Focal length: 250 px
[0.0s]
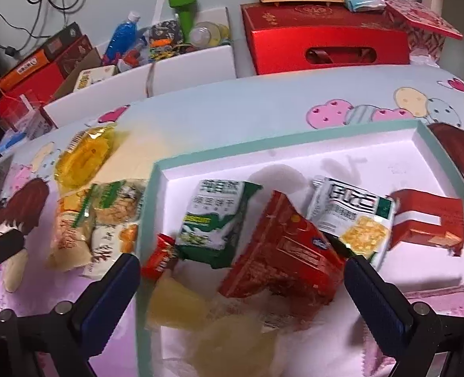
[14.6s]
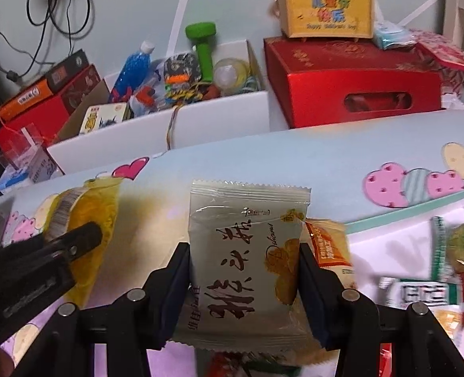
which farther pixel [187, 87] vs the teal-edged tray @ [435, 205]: Pixel [187, 87]
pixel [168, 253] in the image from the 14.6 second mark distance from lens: 227 millimeters
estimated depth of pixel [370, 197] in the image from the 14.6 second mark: 224 millimeters
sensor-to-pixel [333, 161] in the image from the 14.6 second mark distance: 268 millimeters
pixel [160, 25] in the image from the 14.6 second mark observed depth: 490 millimeters
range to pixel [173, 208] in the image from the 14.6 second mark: 263 millimeters
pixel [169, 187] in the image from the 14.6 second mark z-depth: 284 millimeters
